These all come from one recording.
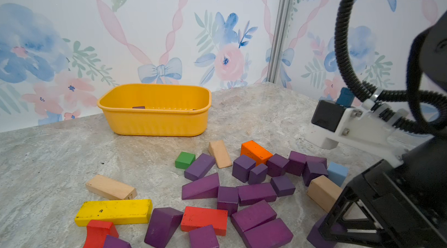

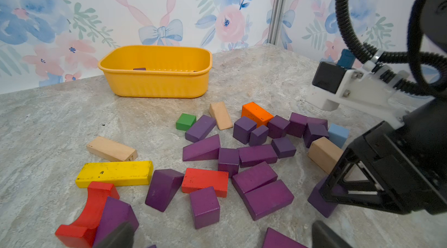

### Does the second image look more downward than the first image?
yes

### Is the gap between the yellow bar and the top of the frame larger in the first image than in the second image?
yes

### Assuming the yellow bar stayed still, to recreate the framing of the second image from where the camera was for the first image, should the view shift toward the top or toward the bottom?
toward the bottom

